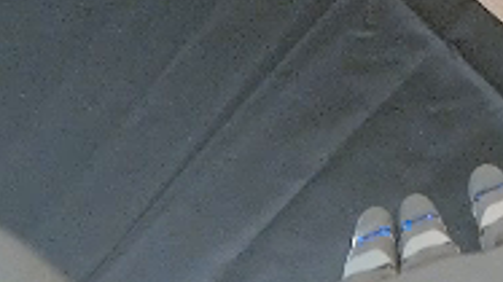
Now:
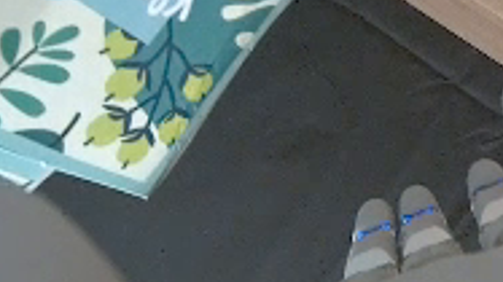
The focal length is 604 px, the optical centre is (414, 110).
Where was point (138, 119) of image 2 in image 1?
out of view
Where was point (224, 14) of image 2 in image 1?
out of view
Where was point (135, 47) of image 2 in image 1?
out of view
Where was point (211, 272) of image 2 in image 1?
out of view
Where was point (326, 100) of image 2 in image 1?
out of view
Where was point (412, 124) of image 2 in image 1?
out of view
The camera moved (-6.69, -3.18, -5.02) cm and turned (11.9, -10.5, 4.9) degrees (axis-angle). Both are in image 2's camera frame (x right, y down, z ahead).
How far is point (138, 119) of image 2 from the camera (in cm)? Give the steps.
Match in image 1: out of view, so can't triangulate
Depth ≈ 20.3 cm
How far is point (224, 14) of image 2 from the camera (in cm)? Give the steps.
Match in image 1: out of view, so can't triangulate
Depth ≈ 20.6 cm
